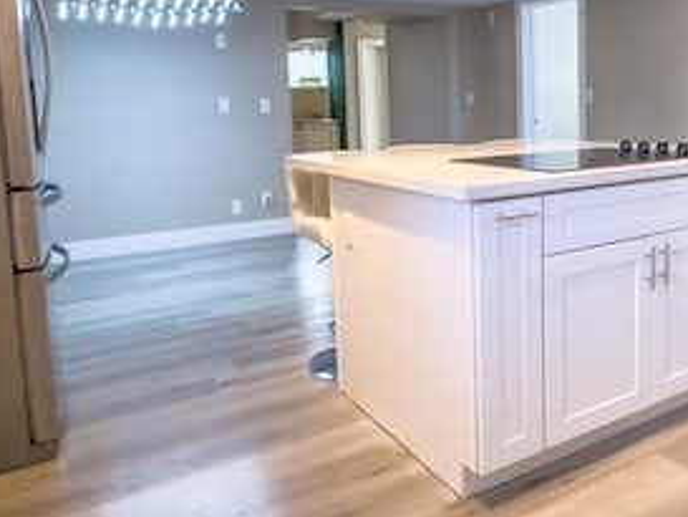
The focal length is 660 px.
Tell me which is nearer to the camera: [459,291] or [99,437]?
[459,291]

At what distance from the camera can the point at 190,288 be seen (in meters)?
4.16

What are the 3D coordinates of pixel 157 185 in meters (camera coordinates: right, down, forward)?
(-1.36, -0.60, 5.30)

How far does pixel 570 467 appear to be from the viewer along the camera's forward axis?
6.37ft

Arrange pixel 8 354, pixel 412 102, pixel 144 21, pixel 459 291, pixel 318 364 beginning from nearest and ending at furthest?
pixel 459 291
pixel 8 354
pixel 318 364
pixel 144 21
pixel 412 102

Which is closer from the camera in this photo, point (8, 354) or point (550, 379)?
point (550, 379)

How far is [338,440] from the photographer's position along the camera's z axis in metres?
2.23

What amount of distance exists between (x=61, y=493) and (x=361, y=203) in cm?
117

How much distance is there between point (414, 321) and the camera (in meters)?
1.96

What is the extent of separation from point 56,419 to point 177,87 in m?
3.42

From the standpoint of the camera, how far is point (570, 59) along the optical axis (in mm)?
5557

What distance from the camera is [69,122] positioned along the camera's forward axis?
16.4ft

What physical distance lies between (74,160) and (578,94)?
3.89 metres

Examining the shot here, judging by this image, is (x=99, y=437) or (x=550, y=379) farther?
(x=99, y=437)

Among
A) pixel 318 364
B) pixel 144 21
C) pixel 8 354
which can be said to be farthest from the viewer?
pixel 144 21

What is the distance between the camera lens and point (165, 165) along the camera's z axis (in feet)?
17.4

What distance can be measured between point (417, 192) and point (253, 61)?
3.98 metres

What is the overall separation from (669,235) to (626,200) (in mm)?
229

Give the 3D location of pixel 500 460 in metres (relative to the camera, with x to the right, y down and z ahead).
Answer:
(0.43, 0.52, 1.77)

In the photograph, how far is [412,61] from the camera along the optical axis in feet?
22.7

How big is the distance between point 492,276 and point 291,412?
1094 millimetres

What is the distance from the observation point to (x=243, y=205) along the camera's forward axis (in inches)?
220

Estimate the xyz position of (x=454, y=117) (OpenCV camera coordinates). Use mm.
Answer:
(1174, -1470, 6531)
